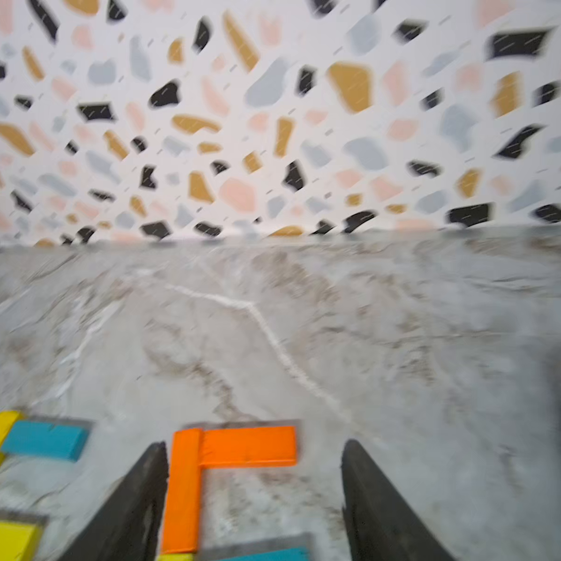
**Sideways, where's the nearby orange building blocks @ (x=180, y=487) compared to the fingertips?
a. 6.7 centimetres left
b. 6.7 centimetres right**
a. 6.7 centimetres left

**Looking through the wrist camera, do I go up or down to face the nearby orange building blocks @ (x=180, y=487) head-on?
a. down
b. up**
a. down

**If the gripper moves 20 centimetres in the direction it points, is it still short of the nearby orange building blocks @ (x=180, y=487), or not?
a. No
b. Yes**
a. No

